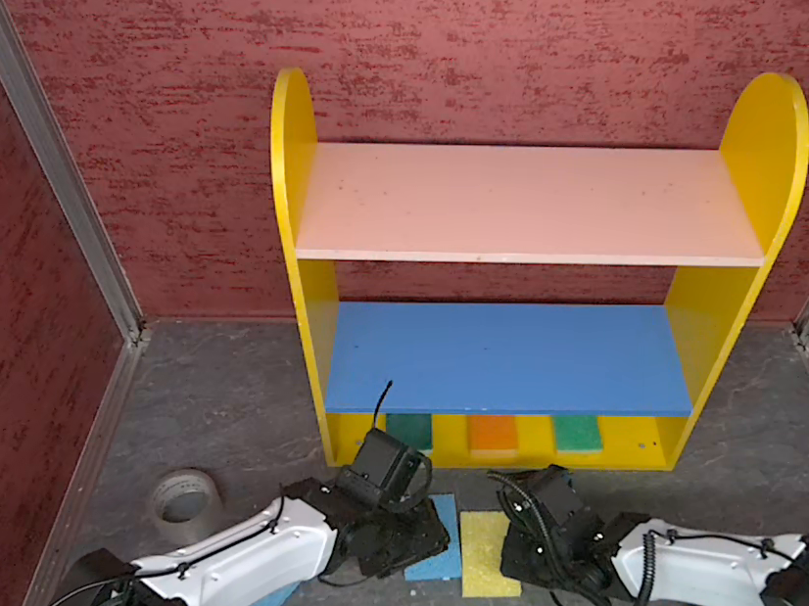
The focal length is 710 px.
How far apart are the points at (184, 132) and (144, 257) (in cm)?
26.3
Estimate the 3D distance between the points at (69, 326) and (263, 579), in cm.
70.8
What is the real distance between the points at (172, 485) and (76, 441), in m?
0.228
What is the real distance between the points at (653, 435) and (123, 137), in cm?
88.3
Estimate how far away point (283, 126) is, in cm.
67.5
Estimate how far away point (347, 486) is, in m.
0.710
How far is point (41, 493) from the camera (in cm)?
100.7
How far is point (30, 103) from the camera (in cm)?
93.8
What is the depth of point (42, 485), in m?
1.004
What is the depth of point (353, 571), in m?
0.818
